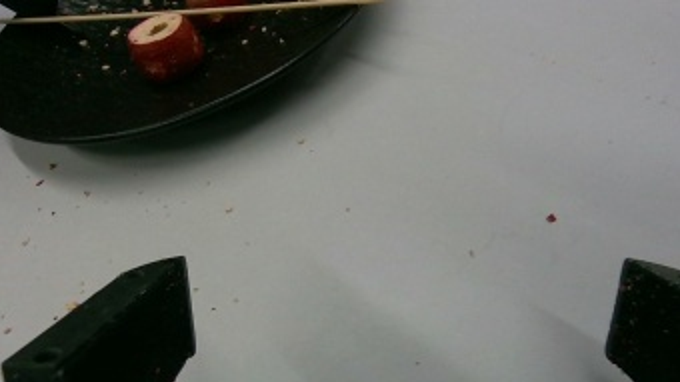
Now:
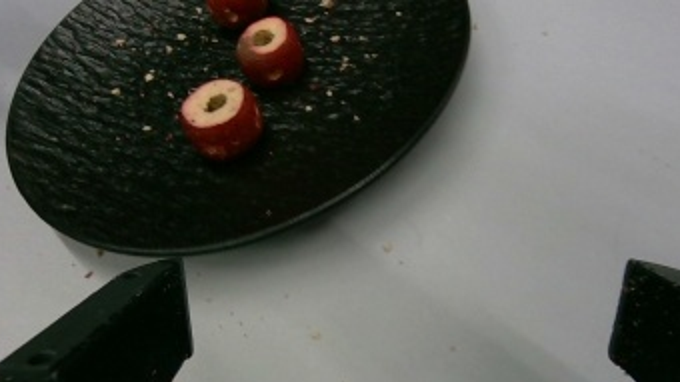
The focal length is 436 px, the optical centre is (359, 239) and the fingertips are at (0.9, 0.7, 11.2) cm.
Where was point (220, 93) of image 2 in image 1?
[163, 22]
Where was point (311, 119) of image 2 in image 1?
[245, 48]
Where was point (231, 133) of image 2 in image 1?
[168, 50]
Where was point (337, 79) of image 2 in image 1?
[272, 19]
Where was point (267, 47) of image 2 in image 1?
out of view
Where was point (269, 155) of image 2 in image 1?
[204, 75]
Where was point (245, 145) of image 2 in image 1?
[182, 65]
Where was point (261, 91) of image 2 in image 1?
[206, 34]
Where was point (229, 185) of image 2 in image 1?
[165, 97]
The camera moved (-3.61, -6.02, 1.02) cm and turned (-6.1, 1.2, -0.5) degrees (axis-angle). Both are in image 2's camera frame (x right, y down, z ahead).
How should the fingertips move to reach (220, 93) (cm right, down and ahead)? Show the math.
Same point in image 1: (163, 22)
Lens distortion: small
With the camera's turn undone = (163, 22) rotated by (6.1, -1.2, 0.5) degrees = (141, -44)
Shift in y = -44 − 93 = -137 px
Pixels from centre = -44 − 239 = -283 px
Depth = (focal length × move down − pixels from centre × move ahead) ÷ shift = (436 × (-6.02) − (-283) × 1.02) ÷ (-137) = (-2624.72 − (-288.66)) ÷ (-137) = -2336.06 ÷ (-137) = 17.1 cm
Right of the camera = (x − centre x) × depth ÷ focal length = (220 − 359) × 17.1 ÷ 436 = -5.5 cm
Down from the camera = (y − centre y) × depth ÷ focal length = (93 − 239) × 17.1 ÷ 436 = -5.7 cm
Offset = (right, down, depth) − fingertips = (-5.5, -5.7, 17.1) − (0.9, 0.7, 11.2) = (-6.4, -6.4, 5.9) cm
Between the fingers? no
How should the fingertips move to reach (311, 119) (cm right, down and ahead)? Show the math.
Same point in image 1: (245, 48)
Lens distortion: small
With the camera's turn undone = (245, 48) rotated by (6.1, -1.2, 0.5) degrees = (231, -13)
Shift in y = -13 − 119 = -132 px
Pixels from centre = -13 − 239 = -252 px
Depth = (focal length × move down − pixels from centre × move ahead) ÷ shift = (436 × (-6.02) − (-252) × 1.02) ÷ (-132) = (-2624.72 − (-257.04)) ÷ (-132) = -2367.68 ÷ (-132) = 17.9 cm
Right of the camera = (x − centre x) × depth ÷ focal length = (311 − 359) × 17.9 ÷ 436 = -2.0 cm
Down from the camera = (y − centre y) × depth ÷ focal length = (119 − 239) × 17.9 ÷ 436 = -4.9 cm
Offset = (right, down, depth) − fingertips = (-2.0, -4.9, 17.9) − (0.9, 0.7, 11.2) = (-2.9, -5.6, 6.7) cm
Between the fingers? no
